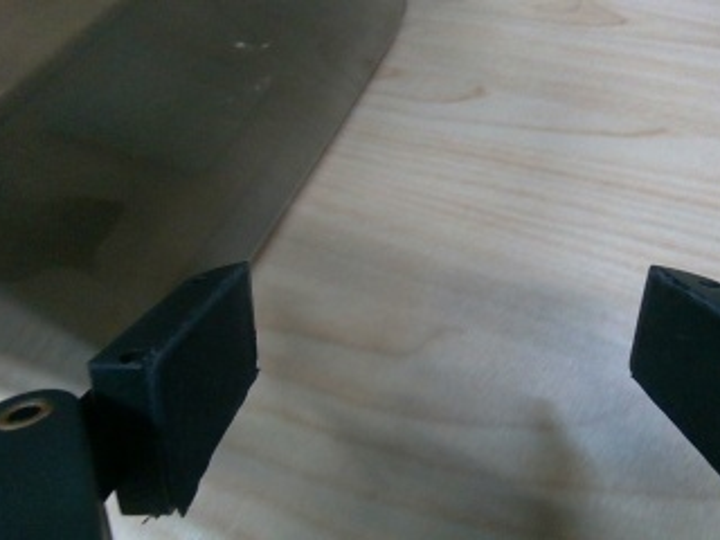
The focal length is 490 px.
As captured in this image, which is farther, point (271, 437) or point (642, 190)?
point (642, 190)

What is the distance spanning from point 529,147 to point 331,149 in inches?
2.64

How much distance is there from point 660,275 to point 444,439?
2.44 inches

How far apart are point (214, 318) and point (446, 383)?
0.067m

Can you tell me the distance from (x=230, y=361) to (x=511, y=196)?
10.5 centimetres

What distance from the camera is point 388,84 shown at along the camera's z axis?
18.3cm

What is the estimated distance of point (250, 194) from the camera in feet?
0.505

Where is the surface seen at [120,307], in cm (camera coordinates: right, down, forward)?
(-6.2, 1.0, 13.1)

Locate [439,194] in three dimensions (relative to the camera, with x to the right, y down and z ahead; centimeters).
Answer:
(2.6, -2.4, 15.4)

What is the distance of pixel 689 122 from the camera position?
0.533 feet

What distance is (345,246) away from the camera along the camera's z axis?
146mm

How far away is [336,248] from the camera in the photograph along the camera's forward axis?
146mm

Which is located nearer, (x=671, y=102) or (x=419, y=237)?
(x=419, y=237)

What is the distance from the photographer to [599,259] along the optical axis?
0.137 m

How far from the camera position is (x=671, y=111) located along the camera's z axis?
166mm

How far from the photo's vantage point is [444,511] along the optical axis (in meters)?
0.108

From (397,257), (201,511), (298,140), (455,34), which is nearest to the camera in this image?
(201,511)
